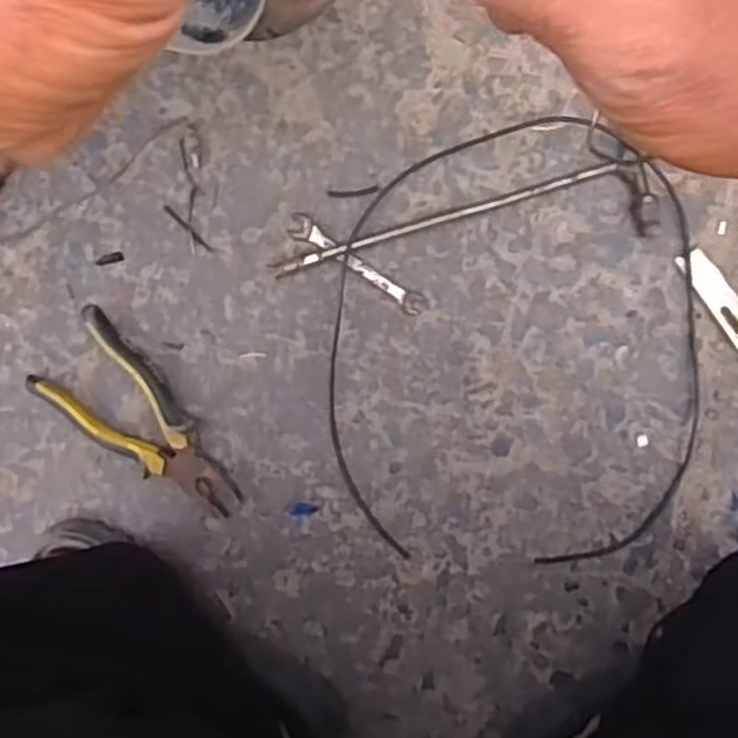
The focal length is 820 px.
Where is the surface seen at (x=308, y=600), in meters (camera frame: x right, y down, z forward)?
(-0.048, 0.185, 0.655)

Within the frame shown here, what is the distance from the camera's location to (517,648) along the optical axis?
2.091ft

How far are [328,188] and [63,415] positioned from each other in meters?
0.282

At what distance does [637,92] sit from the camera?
0.540ft

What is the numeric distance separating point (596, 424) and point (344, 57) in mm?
330

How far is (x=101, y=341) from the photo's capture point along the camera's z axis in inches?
25.09

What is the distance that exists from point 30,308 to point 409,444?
0.324m

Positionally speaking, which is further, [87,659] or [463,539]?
[463,539]

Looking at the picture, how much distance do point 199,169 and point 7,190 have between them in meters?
0.161

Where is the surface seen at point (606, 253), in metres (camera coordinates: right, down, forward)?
(0.172, -0.084, 0.598)

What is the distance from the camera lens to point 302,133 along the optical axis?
2.019 ft

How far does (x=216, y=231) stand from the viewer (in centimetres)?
63.1

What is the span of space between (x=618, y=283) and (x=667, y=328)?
4.8cm

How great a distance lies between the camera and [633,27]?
15.7 centimetres

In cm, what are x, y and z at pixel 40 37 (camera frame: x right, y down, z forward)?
(-6.1, -6.1, 15.0)

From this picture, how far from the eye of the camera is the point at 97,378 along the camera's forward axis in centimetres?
65.6

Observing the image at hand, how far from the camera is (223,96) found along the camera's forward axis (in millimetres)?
621

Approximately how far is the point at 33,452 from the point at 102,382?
0.088m

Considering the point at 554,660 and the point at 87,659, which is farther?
the point at 554,660

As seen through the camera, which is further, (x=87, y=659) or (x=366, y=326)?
(x=366, y=326)

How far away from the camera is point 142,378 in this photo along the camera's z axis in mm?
632
